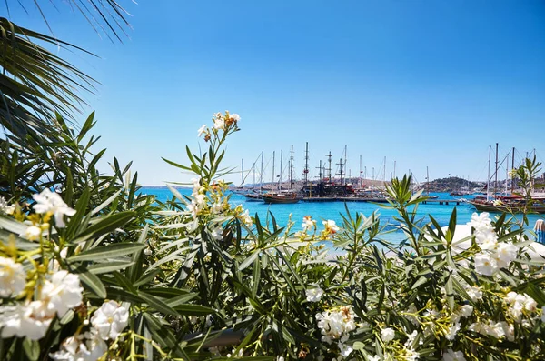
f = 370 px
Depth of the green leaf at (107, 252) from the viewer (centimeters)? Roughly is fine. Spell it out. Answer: Fifty-seven centimetres
